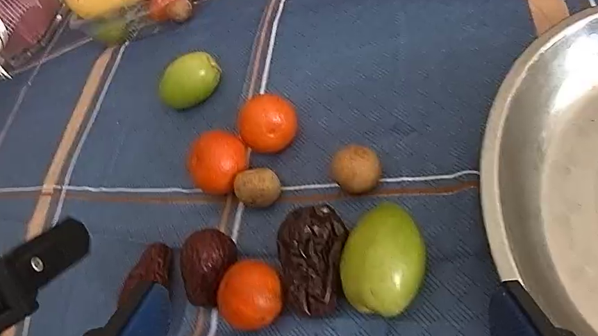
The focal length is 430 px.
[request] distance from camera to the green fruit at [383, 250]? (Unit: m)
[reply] Around 0.183m.
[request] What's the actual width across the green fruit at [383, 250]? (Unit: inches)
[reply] I'd put it at 1.5in.
